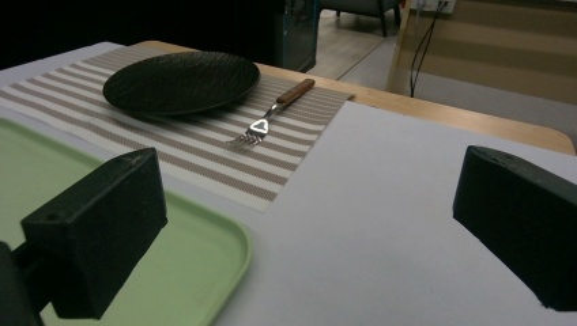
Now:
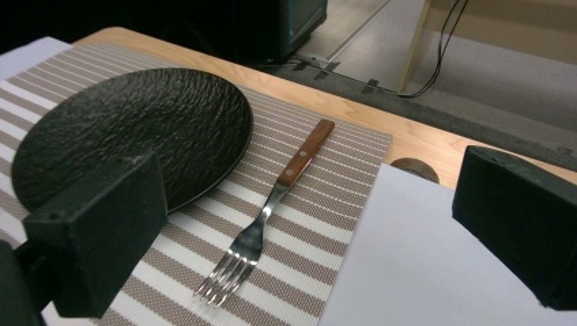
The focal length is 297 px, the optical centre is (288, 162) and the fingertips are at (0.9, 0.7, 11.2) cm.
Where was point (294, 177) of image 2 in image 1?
[286, 100]
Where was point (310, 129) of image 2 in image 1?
[299, 83]
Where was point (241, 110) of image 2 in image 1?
[252, 70]
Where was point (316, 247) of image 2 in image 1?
[301, 132]
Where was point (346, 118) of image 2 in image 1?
[324, 87]
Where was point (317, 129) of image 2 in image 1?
[303, 82]
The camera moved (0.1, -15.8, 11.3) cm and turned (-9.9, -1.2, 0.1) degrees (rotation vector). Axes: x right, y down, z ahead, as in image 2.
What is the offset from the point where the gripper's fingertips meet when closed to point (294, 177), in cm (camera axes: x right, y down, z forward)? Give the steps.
Same point in image 1: (286, 100)
Lens distortion: small
With the camera's turn undone = (286, 100) rotated by (9.9, 1.2, -0.1) degrees = (292, 44)
Shift in y = 44 - 177 = -133 px
Pixels from centre = 44 - 162 = -118 px
Depth = (focal length × move down - pixels from centre × move ahead) / shift = (297 × (-15.8) - (-118) × 11.3) / (-133) = (-4692.6 - (-1333.4)) / (-133) = -3359.2 / (-133) = 25.3 cm
Right of the camera = (x - centre x) × depth / focal length = (294 - 288) × 25.3 / 297 = 0.5 cm
Down from the camera = (y - centre y) × depth / focal length = (177 - 162) × 25.3 / 297 = 1.3 cm
Offset = (right, down, depth) - fingertips = (0.5, 1.3, 25.3) - (0.9, 0.7, 11.2) = (-0.4, 0.6, 14.1) cm
If I closed now, would that point be between the fingertips? no
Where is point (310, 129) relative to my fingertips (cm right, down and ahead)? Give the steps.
Same point in image 1: (299, 83)
Lens distortion: small
With the camera's turn undone = (299, 83) rotated by (9.9, 1.2, -0.1) degrees = (306, 25)
Shift in y = 25 - 129 = -104 px
Pixels from centre = 25 - 162 = -137 px
Depth = (focal length × move down - pixels from centre × move ahead) / shift = (297 × (-15.8) - (-137) × 11.3) / (-104) = (-4692.6 - (-1548.1)) / (-104) = -3144.5 / (-104) = 30.2 cm
Right of the camera = (x - centre x) × depth / focal length = (310 - 288) × 30.2 / 297 = 2.2 cm
Down from the camera = (y - centre y) × depth / focal length = (129 - 162) × 30.2 / 297 = -3.4 cm
Offset = (right, down, depth) - fingertips = (2.2, -3.4, 30.2) - (0.9, 0.7, 11.2) = (1.3, -4.1, 19.0) cm
If I closed now, would that point be between the fingertips? no
